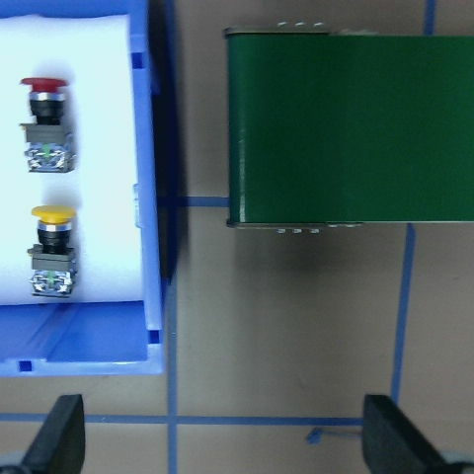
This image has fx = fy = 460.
- Tell me whether the jaws would still fall short of the yellow button once pushed 0.1 m along their axis. Reply YES or NO.
- YES
- The yellow button sideways from the fingers: how far?
- left 0.134 m
